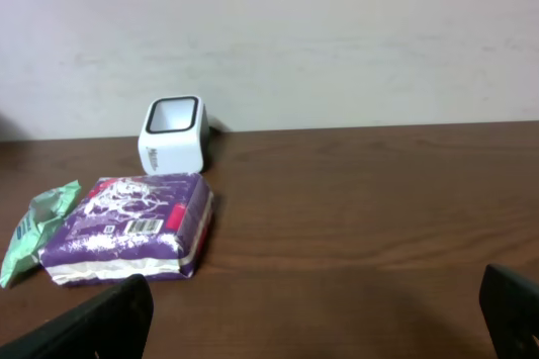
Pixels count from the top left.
The distance from the fingertips to the purple packet at (132, 232) is 0.256 m.
The distance between the lens and the mint-green packet at (52, 206) is 0.361 m.
Measured left/right from the fingertips, the mint-green packet at (52, 206) sits 0.287 m left.
